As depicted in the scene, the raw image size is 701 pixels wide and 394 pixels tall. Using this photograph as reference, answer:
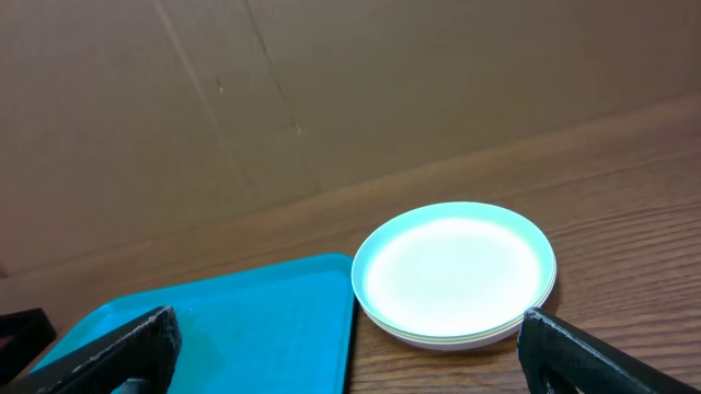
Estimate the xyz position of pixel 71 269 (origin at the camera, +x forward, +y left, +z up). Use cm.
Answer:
(74.4, 58.3, -15.7)

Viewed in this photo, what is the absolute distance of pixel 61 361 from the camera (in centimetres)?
6.3

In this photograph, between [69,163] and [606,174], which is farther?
[69,163]

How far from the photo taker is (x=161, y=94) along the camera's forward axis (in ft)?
1.987

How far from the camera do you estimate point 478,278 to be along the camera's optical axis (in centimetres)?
32.9

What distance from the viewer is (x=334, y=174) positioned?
0.637 meters

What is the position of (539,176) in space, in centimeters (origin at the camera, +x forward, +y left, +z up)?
(45.8, -24.9, 2.4)

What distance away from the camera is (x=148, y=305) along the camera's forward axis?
19.61 inches

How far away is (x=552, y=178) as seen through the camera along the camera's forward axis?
1.460ft

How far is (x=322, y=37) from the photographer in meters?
0.534

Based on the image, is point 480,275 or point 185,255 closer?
point 480,275

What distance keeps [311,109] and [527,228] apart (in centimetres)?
38.1

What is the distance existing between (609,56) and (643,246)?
0.331 metres

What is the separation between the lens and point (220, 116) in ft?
2.008

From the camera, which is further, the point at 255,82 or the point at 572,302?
the point at 255,82

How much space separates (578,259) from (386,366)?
197 mm

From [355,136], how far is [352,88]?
80mm

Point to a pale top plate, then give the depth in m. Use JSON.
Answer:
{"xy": [455, 271], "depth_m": 0.345}
